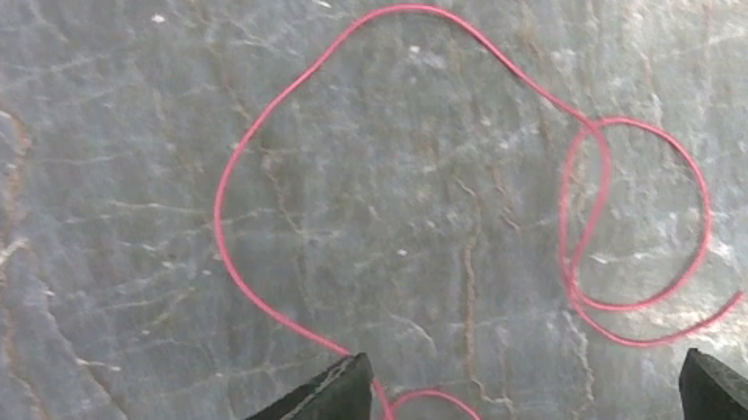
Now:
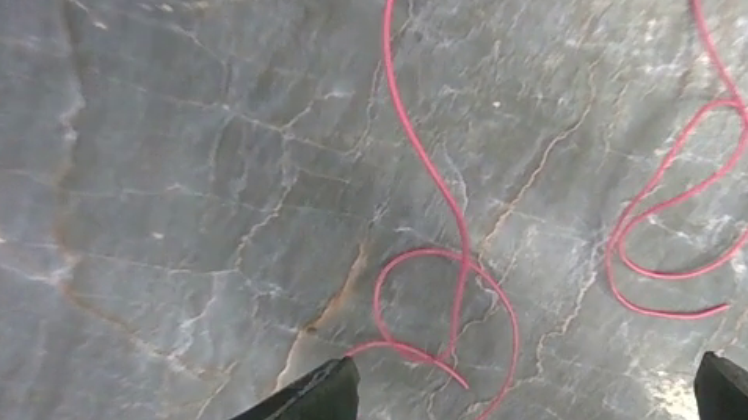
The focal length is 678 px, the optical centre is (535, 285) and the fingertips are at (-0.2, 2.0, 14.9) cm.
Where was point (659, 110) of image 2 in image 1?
[539, 169]
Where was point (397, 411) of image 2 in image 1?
out of view
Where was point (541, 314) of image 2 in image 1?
[560, 395]
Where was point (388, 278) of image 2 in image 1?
out of view
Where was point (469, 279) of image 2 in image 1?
[477, 400]
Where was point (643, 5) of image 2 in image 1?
[464, 102]
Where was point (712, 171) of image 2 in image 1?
[627, 186]
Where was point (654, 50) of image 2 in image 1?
[499, 128]
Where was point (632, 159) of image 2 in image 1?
[545, 222]
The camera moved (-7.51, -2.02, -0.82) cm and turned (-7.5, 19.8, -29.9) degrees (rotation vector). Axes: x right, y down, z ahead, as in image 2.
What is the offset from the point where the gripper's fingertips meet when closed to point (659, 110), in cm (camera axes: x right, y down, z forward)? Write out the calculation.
Match in image 1: (539, 169)
Lens distortion: small
With the camera's turn undone = (539, 169) rotated by (7.5, -19.8, 29.9) degrees = (391, 27)
Parallax in x = 391 - 659 = -268 px
Pixels from centre = 391 - 535 = -144 px
Depth = (focal length * move right - pixels from centre * move ahead) / parallax = (678 * (-7.51) - (-144) * (-0.82)) / (-268) = (-5091.78 - 118.08) / (-268) = -5209.86 / (-268) = 19.4 cm
Right of the camera = (x - centre x) * depth / focal length = (659 - 535) * 19.4 / 678 = 3.5 cm
Down from the camera = (y - centre y) * depth / focal length = (110 - 285) * 19.4 / 678 = -5.0 cm
Offset = (right, down, depth) - fingertips = (3.5, -5.0, 19.4) - (-0.2, 2.0, 14.9) = (3.7, -7.0, 4.5) cm
Between the fingers? no
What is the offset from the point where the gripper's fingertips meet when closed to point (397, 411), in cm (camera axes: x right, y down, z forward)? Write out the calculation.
Match in image 1: out of view, so can't triangulate
Depth: about 21.4 cm
Right of the camera = (x - centre x) * depth / focal length = (397 - 535) * 21.4 / 678 = -4.4 cm
Down from the camera = (y - centre y) * depth / focal length = (411 - 285) * 21.4 / 678 = 4.0 cm
Offset = (right, down, depth) - fingertips = (-4.4, 4.0, 21.4) - (-0.2, 2.0, 14.9) = (-4.2, 2.0, 6.5) cm
Between the fingers? no
